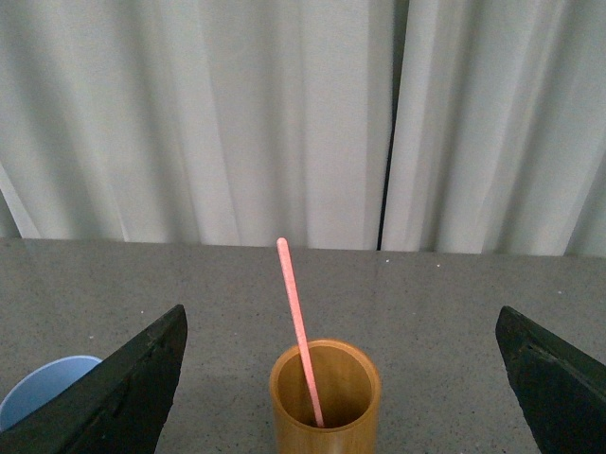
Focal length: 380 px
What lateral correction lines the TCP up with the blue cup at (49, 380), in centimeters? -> 21.9 centimeters to the left.
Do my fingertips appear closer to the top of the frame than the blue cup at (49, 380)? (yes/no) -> Yes.
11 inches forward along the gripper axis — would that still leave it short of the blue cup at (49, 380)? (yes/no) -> No.
